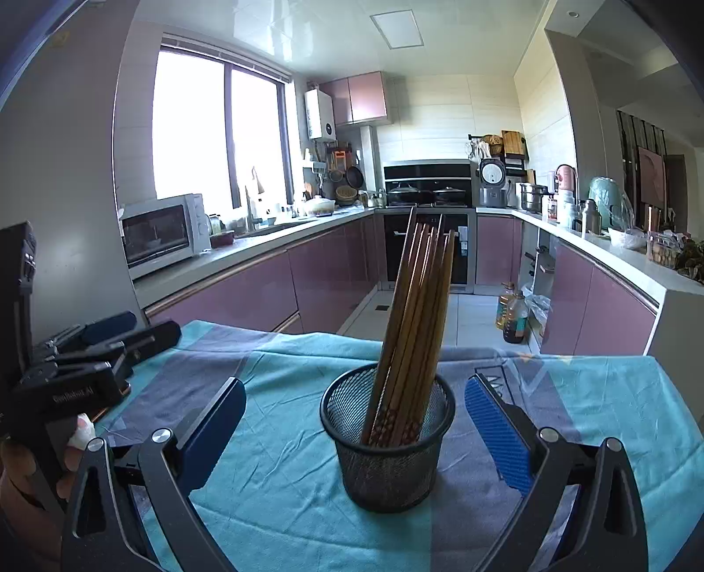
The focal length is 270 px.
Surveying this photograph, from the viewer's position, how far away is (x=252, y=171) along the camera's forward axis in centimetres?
136.2

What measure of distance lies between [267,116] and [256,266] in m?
1.766

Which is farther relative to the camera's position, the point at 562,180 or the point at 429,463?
the point at 562,180

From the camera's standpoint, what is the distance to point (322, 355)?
1.249 ft

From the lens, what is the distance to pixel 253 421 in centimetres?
28.0

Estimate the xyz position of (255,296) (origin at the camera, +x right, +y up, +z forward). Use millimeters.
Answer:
(-385, 34, 1009)

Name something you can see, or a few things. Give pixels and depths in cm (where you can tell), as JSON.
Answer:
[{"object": "microwave", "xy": [163, 233], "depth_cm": 76.2}, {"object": "black mesh cup", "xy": [387, 445]}]

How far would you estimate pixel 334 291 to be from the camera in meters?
1.718

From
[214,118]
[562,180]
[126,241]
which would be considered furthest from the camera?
[214,118]

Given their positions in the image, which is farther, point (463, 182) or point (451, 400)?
point (463, 182)

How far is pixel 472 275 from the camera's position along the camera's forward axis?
226.6cm

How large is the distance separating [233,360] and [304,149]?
92.64 inches

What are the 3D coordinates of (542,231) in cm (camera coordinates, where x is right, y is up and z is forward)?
(114.3, 44.8, 131.2)

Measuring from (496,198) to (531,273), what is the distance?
0.856 m

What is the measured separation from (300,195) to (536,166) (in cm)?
223.4

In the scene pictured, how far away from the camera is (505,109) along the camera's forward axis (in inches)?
74.67

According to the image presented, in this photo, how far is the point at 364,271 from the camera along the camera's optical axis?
2.251 meters

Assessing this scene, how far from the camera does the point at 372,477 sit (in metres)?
0.154
